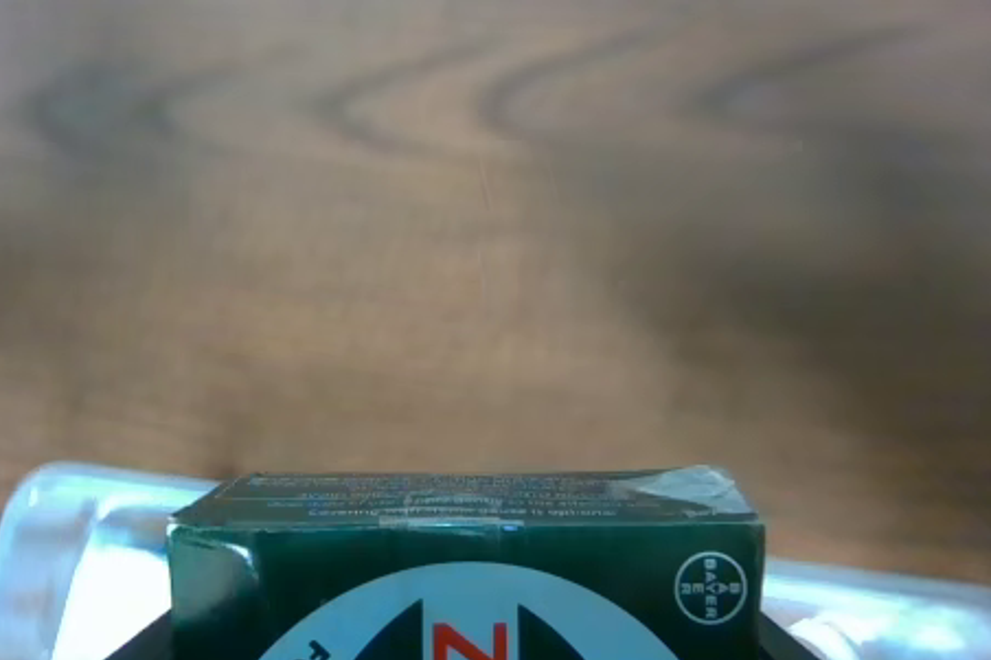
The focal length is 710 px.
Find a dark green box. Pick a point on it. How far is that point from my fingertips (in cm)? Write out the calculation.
Where the fingertips would meet: pixel (470, 653), depth: about 9.5 cm
Dark green box: pixel (457, 632), depth: about 7.1 cm
Ahead = object depth - fingertip depth = 7.1 - 9.5 = -2.4 cm
Right of the fingertips: about -0.1 cm
Down from the fingertips: about -1.1 cm
Total distance = sqrt(ahead^2 + right^2 + down^2) = sqrt((-2.4)^2 + (-0.1)^2 + (-1.1)^2) = 2.6 cm
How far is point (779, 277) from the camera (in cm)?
31.0
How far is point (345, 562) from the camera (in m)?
0.072
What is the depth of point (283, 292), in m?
0.359
